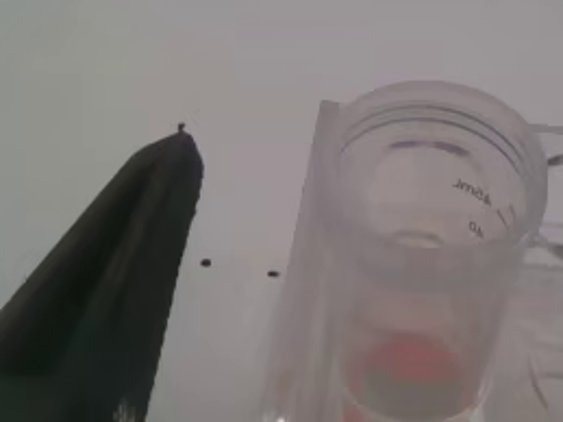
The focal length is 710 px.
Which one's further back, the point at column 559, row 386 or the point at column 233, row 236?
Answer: The point at column 233, row 236 sits farther back.
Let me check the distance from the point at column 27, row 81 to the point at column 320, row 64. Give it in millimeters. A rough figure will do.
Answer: Roughly 105 millimeters in a straight line.
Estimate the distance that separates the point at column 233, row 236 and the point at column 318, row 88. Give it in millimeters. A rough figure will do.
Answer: Around 68 millimeters.
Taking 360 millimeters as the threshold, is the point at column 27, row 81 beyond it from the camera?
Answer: nope
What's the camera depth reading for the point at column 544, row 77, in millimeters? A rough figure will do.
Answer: I'd say 251 millimeters.
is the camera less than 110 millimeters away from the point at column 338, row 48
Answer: nope
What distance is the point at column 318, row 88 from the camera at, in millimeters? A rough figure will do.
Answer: The camera is 254 millimeters from the point at column 318, row 88.
